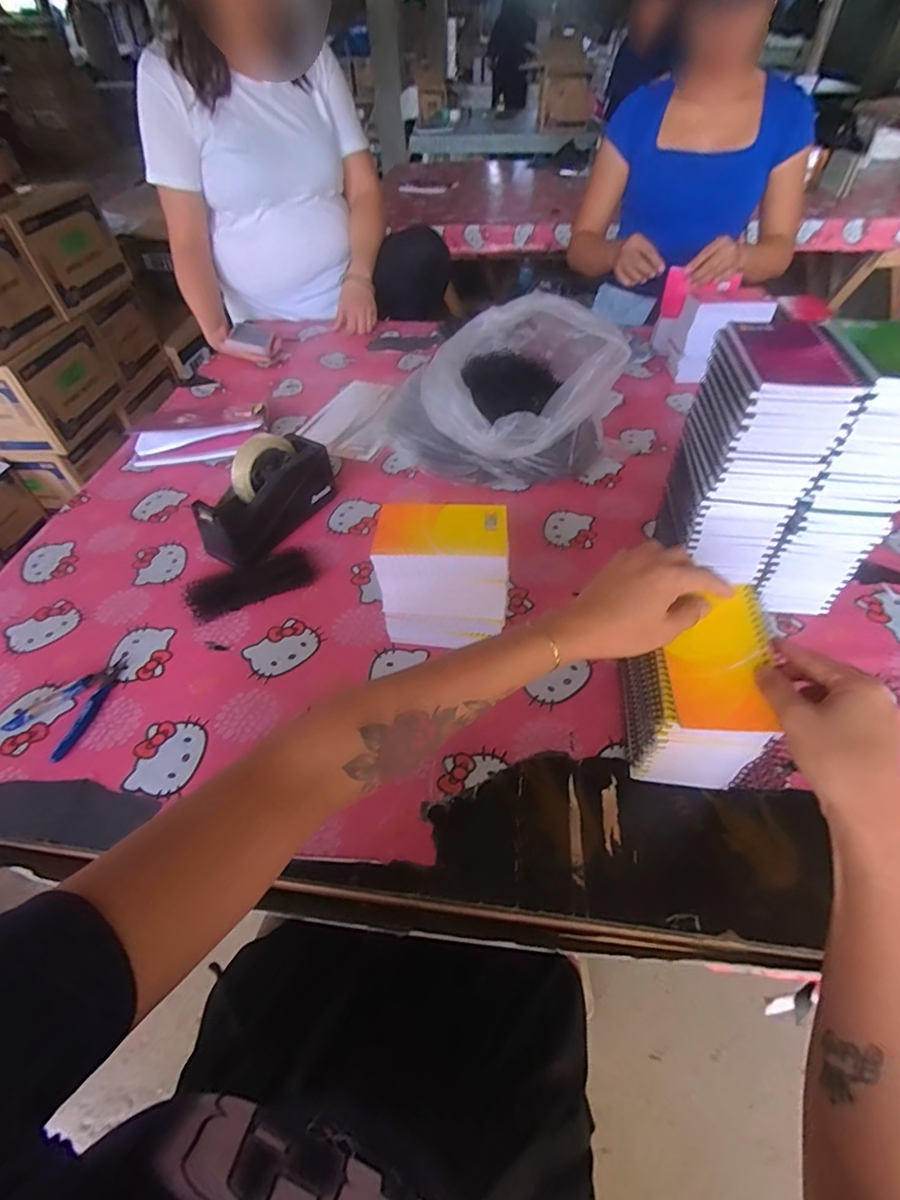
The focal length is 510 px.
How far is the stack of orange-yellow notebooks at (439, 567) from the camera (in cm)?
56.1
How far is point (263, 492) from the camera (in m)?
0.675
